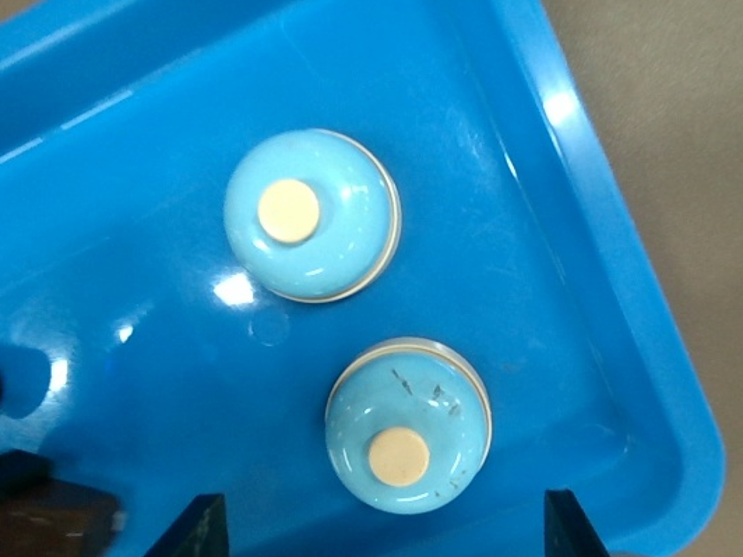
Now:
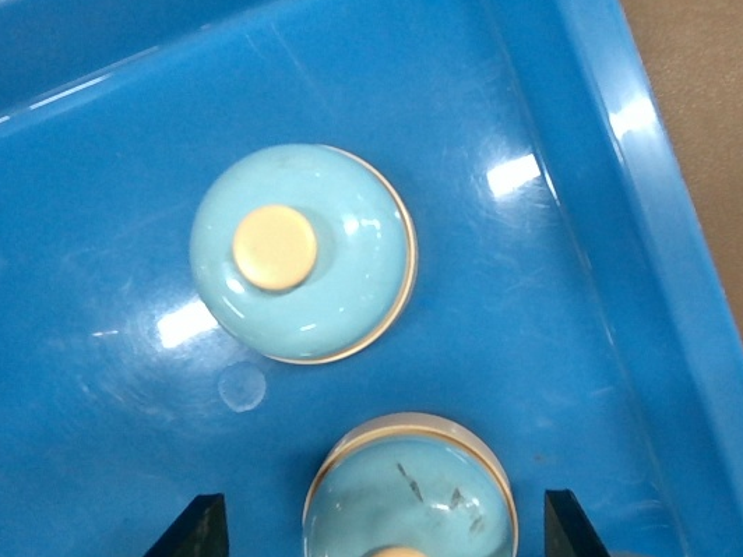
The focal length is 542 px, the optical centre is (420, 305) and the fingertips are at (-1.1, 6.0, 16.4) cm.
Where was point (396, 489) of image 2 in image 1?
[392, 388]
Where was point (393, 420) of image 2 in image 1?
[389, 343]
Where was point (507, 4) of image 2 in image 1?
[458, 4]
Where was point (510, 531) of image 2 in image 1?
[482, 418]
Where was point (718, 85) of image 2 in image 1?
[636, 57]
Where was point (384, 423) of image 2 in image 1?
[382, 345]
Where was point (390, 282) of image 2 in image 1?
[378, 234]
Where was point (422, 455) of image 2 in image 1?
[411, 363]
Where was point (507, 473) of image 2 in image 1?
[483, 381]
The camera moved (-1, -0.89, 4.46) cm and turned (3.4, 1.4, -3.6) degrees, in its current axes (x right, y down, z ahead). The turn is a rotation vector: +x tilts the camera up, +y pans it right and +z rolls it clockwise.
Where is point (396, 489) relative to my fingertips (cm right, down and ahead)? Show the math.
In image 1: (392, 388)
Lens distortion: small
With the camera's turn undone = (392, 388) rotated by (-3.4, -1.4, 3.6) degrees = (372, 419)
Disparity in y = 419 − 489 = -70 px
Pixels from centre = 419 − 305 = 114 px
Depth = (focal length × move down − pixels from centre × move ahead) ÷ disparity = (542 × (-0.89) − 114 × 4.46) ÷ (-70) = (-482.38 − 508.44) ÷ (-70) = -990.82 ÷ (-70) = 14.2 cm
Right of the camera = (x − centre x) × depth ÷ focal length = (396 − 420) × 14.2 ÷ 542 = -0.6 cm
Down from the camera = (y − centre y) × depth ÷ focal length = (489 − 305) × 14.2 ÷ 542 = 4.8 cm
From the fingertips = (right, down, depth) − fingertips = (-0.6, 4.8, 14.2) − (-1.1, 6.0, 16.4) = (0.5, -1.2, -2.2) cm
If I closed now, would that point be between the fingertips? maybe
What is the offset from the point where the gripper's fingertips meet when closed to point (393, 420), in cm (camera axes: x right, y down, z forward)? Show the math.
In image 1: (389, 343)
Lens distortion: small
With the camera's turn undone = (389, 343) rotated by (-3.4, -1.4, 3.6) degrees = (372, 373)
Disparity in y = 373 − 420 = -47 px
Pixels from centre = 373 − 305 = 68 px
Depth = (focal length × move down − pixels from centre × move ahead) ÷ disparity = (542 × (-0.89) − 68 × 4.46) ÷ (-47) = (-482.38 − 303.28) ÷ (-47) = -785.66 ÷ (-47) = 16.7 cm
Right of the camera = (x − centre x) × depth ÷ focal length = (393 − 420) × 16.7 ÷ 542 = -0.8 cm
Down from the camera = (y − centre y) × depth ÷ focal length = (420 − 305) × 16.7 ÷ 542 = 3.5 cm
From the fingertips = (right, down, depth) − fingertips = (-0.8, 3.5, 16.7) − (-1.1, 6.0, 16.4) = (0.3, -2.5, 0.3) cm
If I closed now, would that point be between the fingertips? no
